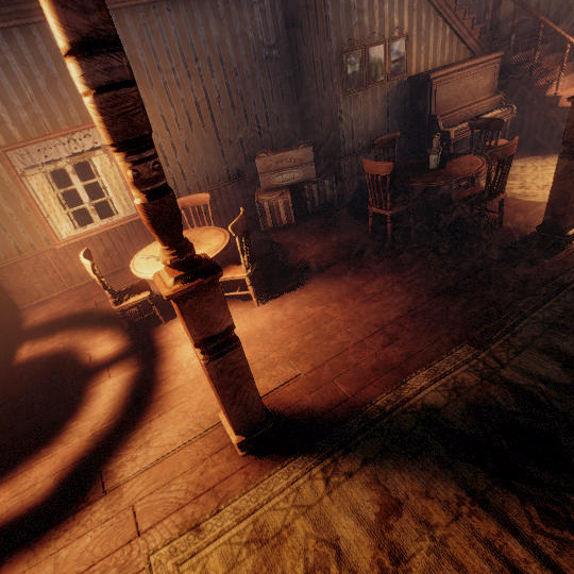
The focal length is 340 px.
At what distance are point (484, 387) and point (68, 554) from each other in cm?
347

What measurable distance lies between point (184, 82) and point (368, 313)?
16.8 feet

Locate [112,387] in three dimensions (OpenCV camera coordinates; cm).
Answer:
(-200, 115, 376)

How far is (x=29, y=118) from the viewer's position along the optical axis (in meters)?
5.09

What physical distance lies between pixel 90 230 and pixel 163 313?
2.47m

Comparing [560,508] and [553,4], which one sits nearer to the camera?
[560,508]

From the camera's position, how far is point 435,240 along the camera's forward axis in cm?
513

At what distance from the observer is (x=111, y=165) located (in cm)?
582

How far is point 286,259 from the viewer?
5528 millimetres

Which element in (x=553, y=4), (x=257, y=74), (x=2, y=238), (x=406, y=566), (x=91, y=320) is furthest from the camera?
(x=553, y=4)

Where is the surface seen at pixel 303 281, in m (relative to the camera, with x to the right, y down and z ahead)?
(0.23, -0.08, 4.89)

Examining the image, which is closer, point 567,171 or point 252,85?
point 567,171

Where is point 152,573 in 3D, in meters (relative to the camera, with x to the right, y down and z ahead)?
(-0.90, 1.91, 2.15)

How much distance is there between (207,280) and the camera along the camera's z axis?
78.2 inches

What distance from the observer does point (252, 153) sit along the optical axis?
7108 mm

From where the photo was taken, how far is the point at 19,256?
5.64m

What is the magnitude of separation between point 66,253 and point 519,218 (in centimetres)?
741

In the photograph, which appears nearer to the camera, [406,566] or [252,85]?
[406,566]

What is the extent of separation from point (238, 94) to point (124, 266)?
12.9 feet

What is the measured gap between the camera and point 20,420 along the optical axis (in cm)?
358

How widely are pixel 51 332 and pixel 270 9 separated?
6681 millimetres

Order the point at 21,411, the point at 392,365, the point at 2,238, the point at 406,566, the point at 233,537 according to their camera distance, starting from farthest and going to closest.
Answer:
the point at 2,238 > the point at 21,411 > the point at 392,365 > the point at 233,537 > the point at 406,566

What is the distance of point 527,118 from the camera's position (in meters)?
7.55
